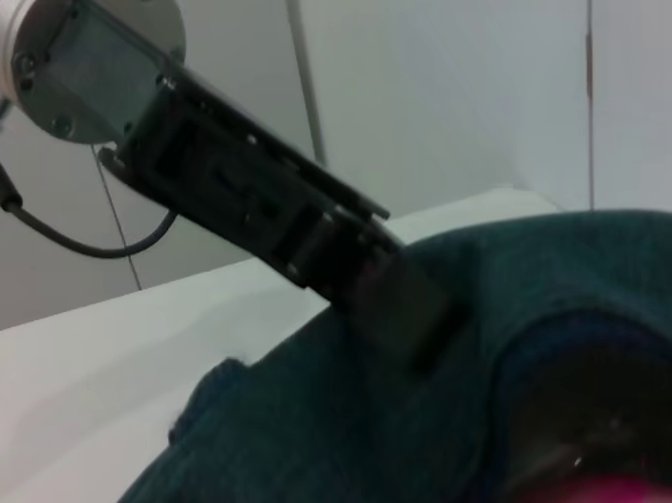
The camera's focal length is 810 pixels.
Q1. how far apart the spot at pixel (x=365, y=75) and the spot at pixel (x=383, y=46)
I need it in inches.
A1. 3.7 inches

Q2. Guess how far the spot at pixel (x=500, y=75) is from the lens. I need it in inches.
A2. 27.3 inches

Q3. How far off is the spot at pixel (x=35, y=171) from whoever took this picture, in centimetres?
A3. 140.0 centimetres

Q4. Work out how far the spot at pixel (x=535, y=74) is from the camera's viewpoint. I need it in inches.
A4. 25.0 inches

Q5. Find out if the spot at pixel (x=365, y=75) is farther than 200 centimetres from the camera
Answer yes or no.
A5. No

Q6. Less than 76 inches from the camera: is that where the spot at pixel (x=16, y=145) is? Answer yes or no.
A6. Yes

